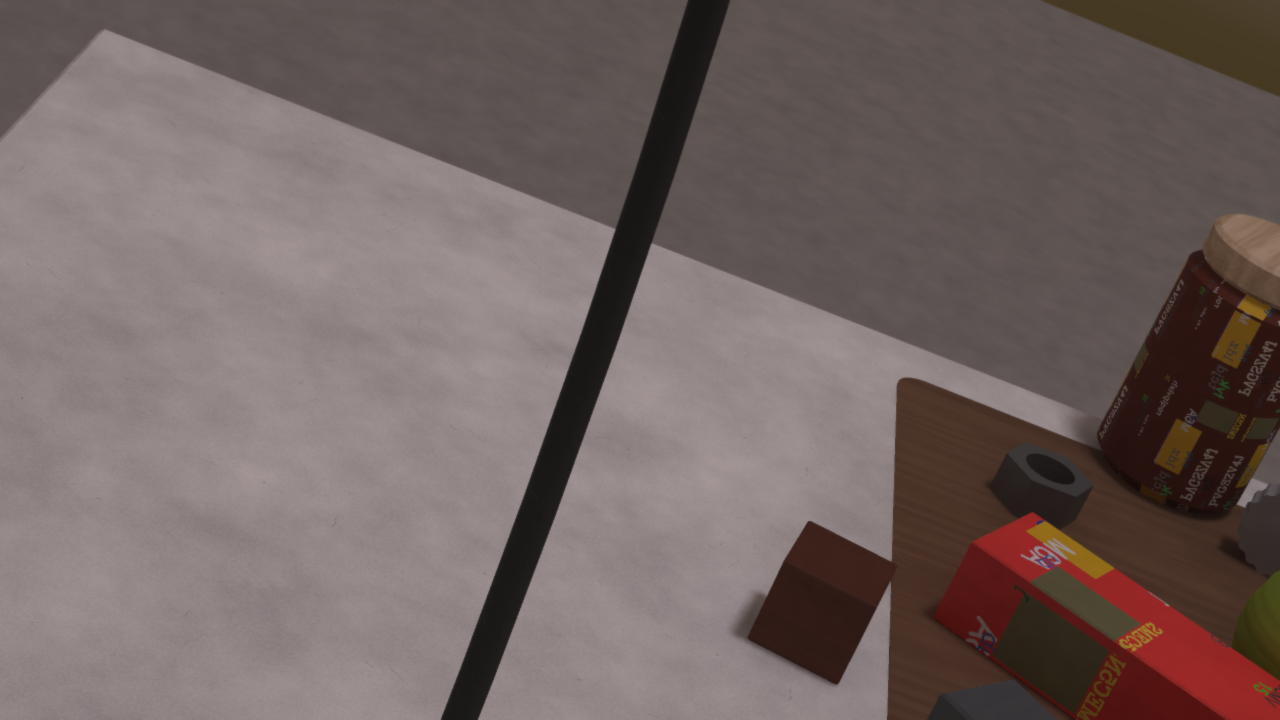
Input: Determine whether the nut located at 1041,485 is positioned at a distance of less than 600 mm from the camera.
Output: nope
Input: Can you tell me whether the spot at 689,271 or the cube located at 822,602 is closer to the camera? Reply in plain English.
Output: That would be the cube located at 822,602.
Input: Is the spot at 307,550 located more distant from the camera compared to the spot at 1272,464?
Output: nope
